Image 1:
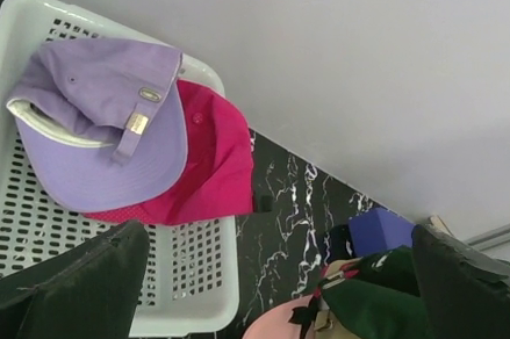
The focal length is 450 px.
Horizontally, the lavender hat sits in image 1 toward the left.
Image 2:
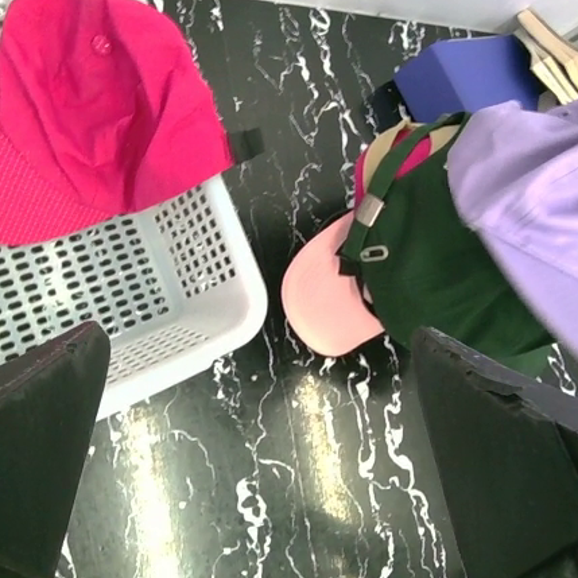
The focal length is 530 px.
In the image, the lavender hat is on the right.
